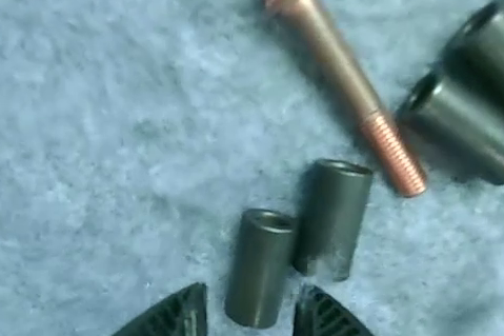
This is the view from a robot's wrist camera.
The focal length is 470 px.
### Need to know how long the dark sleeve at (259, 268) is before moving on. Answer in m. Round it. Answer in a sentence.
The estimated length of the dark sleeve at (259, 268) is 0.04 m.

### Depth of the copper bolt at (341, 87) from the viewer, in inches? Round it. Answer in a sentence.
The copper bolt at (341, 87) is at a depth of 5 in.

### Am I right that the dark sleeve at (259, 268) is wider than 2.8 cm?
no

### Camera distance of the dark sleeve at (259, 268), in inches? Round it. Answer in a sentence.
In camera coordinates, the dark sleeve at (259, 268) has a depth of 6 in.

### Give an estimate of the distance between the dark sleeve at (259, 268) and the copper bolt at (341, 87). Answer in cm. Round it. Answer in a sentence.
As the crow flies, the dark sleeve at (259, 268) to the copper bolt at (341, 87) is 6 cm.

